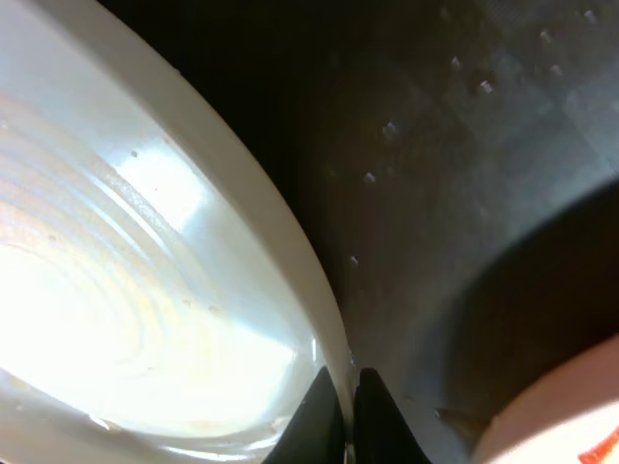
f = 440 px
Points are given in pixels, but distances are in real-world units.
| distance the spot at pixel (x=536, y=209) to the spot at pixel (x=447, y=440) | 8.3 cm |
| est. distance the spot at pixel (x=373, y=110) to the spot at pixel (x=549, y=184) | 3.2 cm |
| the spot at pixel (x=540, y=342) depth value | 9.3 cm |
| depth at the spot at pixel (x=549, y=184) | 7.1 cm |
